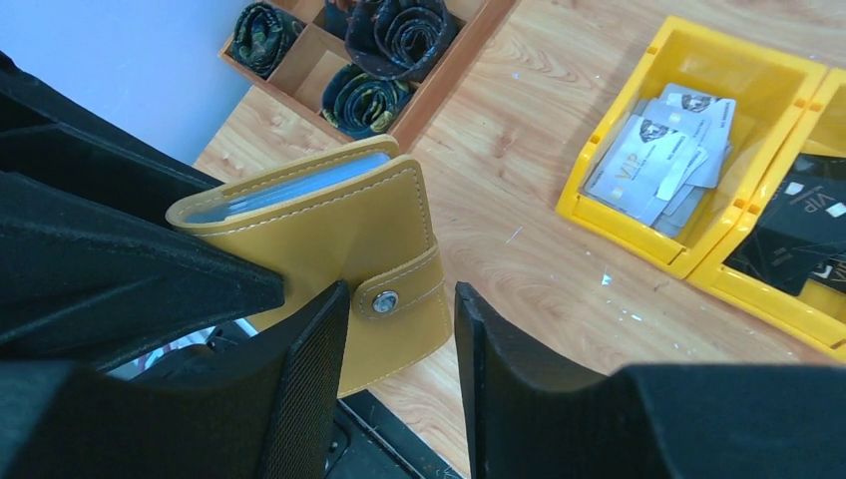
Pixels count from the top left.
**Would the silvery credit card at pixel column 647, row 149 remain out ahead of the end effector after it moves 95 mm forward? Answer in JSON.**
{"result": true}

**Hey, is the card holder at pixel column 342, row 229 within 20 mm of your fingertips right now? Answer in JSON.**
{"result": false}

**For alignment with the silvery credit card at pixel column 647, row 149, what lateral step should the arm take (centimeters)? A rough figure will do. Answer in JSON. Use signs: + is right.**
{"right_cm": 21}

